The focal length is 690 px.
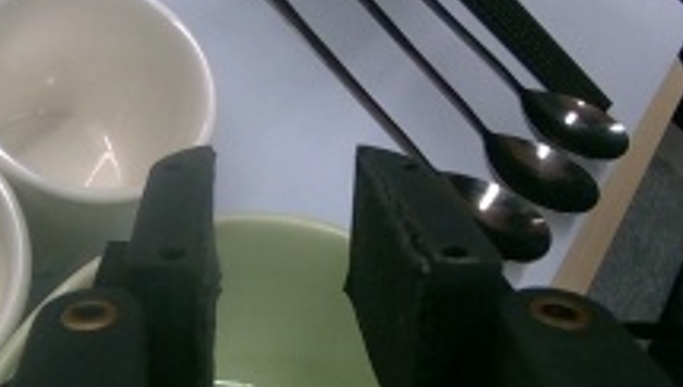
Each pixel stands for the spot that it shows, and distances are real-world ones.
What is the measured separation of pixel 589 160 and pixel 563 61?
6.3 centimetres

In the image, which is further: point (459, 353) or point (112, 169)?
point (112, 169)

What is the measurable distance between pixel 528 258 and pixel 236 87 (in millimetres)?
132

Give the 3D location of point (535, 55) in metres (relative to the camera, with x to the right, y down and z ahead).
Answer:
(0.095, -0.070, 0.367)

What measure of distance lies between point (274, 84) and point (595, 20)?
0.23 meters

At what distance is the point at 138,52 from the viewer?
18.2 cm

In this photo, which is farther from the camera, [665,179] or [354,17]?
[665,179]

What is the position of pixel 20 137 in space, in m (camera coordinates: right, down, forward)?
(-0.099, -0.017, 0.200)

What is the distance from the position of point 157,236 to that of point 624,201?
346 mm

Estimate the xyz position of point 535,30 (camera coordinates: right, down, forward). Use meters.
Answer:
(0.098, -0.085, 0.375)

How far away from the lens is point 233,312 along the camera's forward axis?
0.533 feet

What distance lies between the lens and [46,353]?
2.40 inches

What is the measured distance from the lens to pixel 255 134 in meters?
0.26

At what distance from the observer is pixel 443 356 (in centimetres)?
8.0

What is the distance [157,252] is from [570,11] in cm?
37.7

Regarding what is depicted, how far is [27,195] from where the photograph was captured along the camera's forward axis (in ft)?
0.46

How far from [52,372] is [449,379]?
0.04 meters

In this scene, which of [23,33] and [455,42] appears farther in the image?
[455,42]

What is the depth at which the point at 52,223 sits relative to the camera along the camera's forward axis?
0.15 metres

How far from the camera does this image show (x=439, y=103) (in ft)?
1.05

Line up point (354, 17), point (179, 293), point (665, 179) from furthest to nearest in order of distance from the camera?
point (665, 179) → point (354, 17) → point (179, 293)

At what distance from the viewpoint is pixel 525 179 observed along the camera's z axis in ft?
1.02

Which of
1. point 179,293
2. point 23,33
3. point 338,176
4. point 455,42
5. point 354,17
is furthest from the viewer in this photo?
point 455,42
